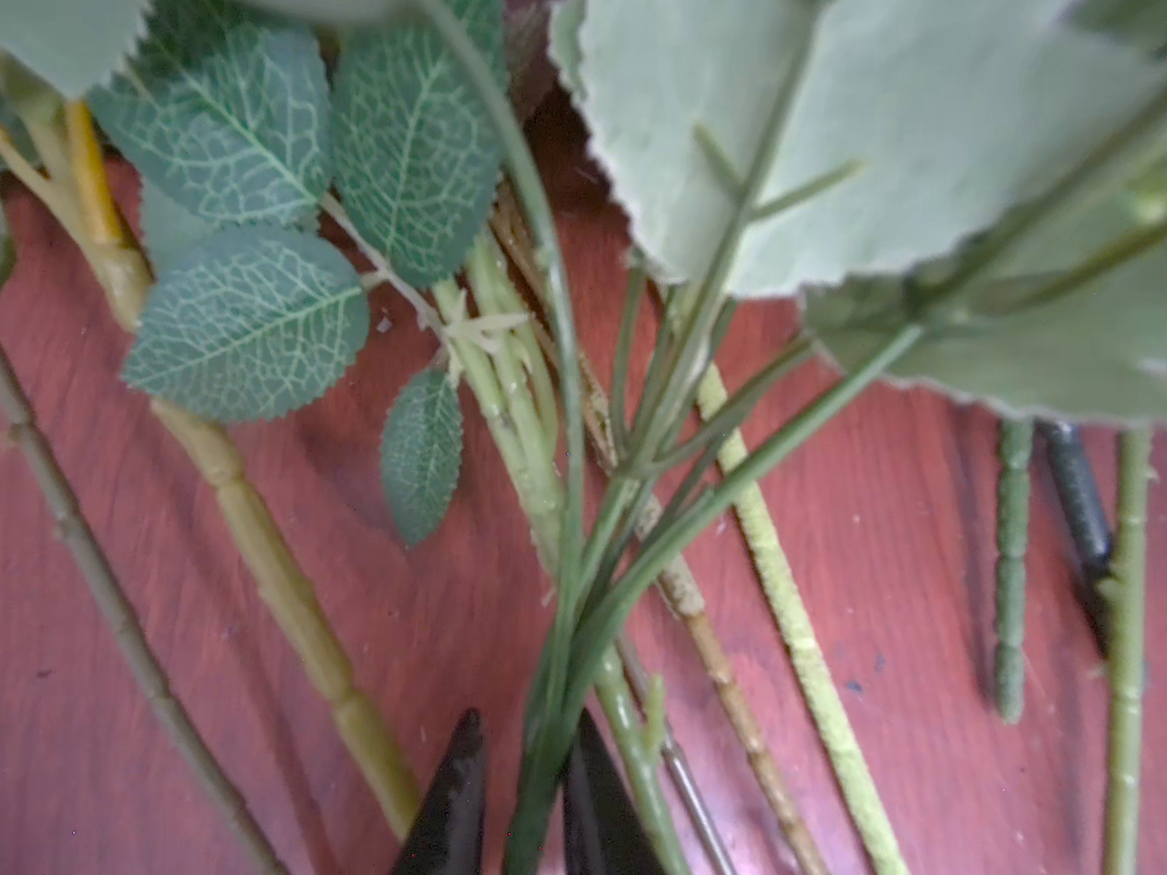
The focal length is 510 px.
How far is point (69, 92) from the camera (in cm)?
6.3
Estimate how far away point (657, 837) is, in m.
0.09
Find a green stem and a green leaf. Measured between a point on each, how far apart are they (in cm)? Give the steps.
Green stem: at (1006, 673), depth ≈ 11.6 cm
Green leaf: at (255, 319), depth ≈ 8.4 cm
Gap in the image plane ≈ 17.1 cm
Depth gap = 11.6 − 8.4 = 3.2 cm
Distance = √(gap in the image plane² + depth gap²) = √(17.1² + 3.2²) = 17.4 cm
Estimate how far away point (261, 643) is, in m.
0.11
